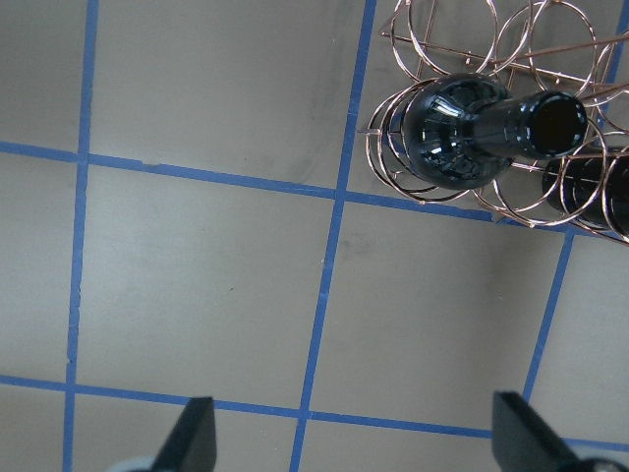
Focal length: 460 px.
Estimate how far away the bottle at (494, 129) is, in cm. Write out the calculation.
True size ~ 5.8 cm
Edges: (479, 75), (506, 169)
Size in pixels = sqrt((506 - 479)**2 + (169 - 75)**2) = 98 px
Distance = focal length * true size / size in pixels = 460 * 5.8 / 98 = 27.2 cm
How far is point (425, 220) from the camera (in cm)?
45.0
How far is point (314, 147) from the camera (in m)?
0.432
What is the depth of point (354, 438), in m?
0.496
